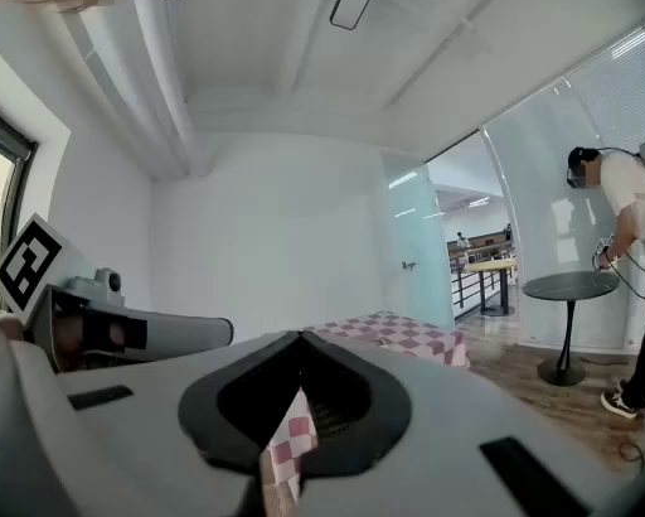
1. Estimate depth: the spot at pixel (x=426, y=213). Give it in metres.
2.265 m
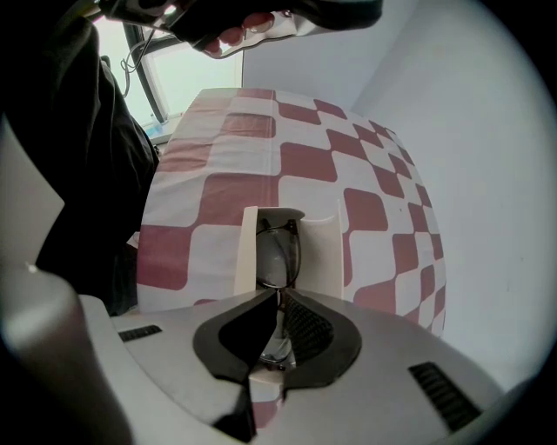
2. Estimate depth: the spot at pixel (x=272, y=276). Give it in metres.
0.135 m
